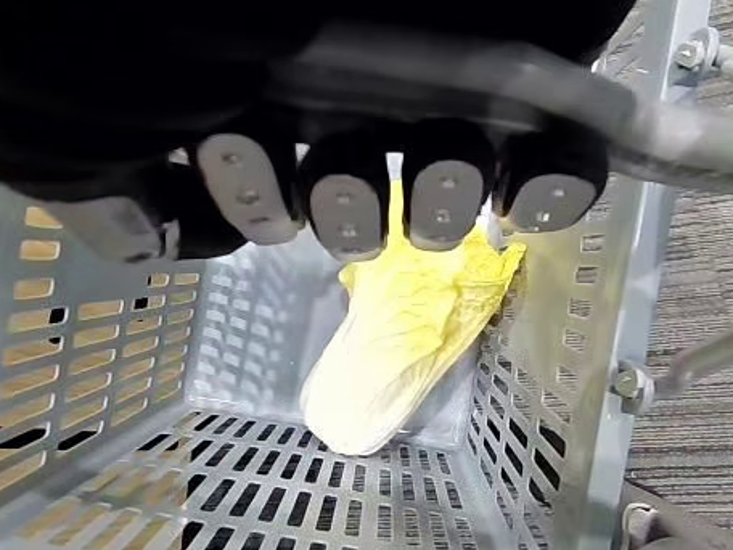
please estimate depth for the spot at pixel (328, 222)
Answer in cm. Around 8.8 cm.
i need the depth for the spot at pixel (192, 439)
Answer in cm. Looks like 29.7 cm.
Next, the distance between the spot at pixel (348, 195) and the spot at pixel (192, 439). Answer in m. The distance is about 0.265 m.
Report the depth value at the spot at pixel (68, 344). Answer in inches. The depth is 9.1 in.
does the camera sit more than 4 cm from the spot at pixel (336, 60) Yes
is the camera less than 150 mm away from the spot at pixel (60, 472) No
